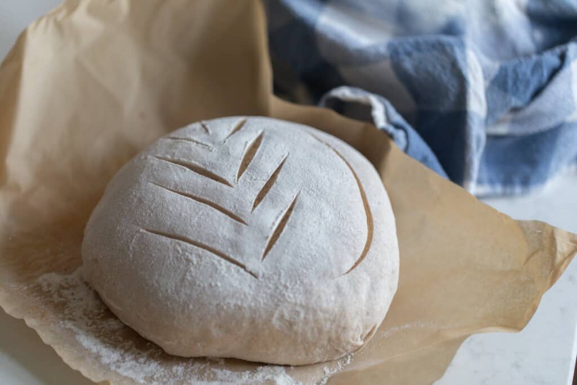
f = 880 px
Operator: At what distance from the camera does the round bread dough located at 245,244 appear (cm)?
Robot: 57.2 cm
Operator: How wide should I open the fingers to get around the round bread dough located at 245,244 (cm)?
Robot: 21.0 cm
